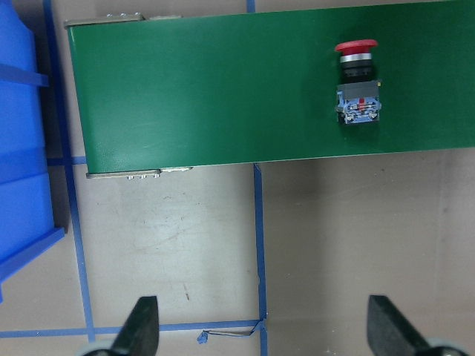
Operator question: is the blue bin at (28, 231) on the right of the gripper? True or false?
False.
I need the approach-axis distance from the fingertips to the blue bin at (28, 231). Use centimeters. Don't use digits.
Twenty-two centimetres.
